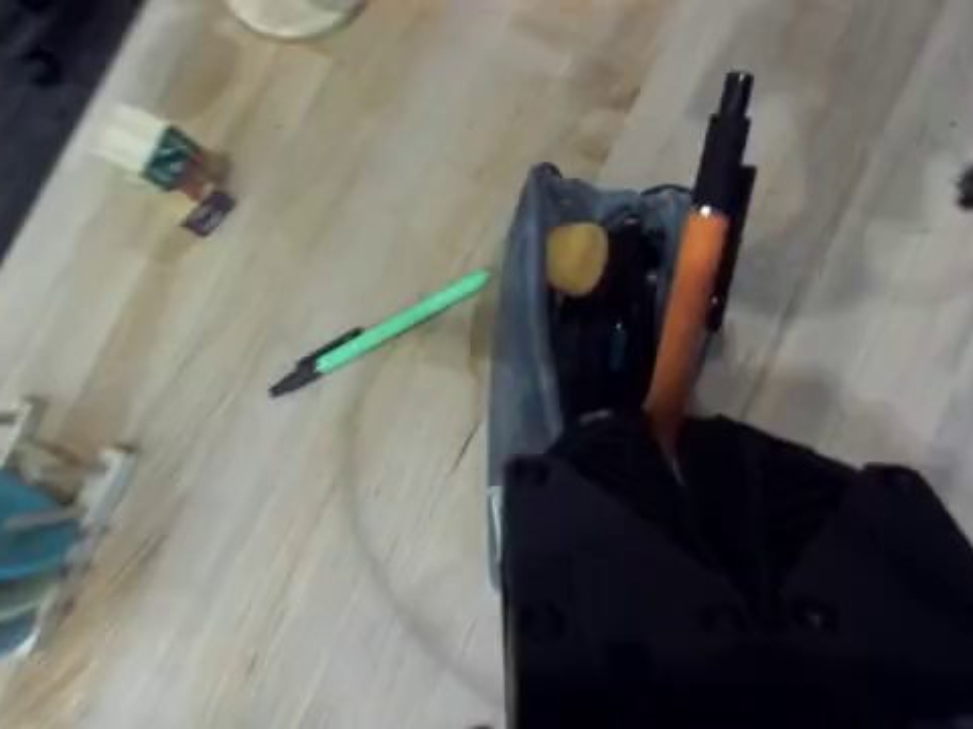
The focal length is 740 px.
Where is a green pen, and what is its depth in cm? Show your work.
Location: (357, 343)
Edges: (276, 383), (488, 277)
Size in pixels = sqrt((488 - 276)^2 + (383 - 277)^2) = 237 px
Real size: about 14.0 cm
Distance = focal length * real size / size in pixels = 740 * 14.0 / 237 = 43.7 cm
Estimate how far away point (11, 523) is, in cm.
37.4
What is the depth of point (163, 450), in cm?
44.3
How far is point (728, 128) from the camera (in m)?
0.18
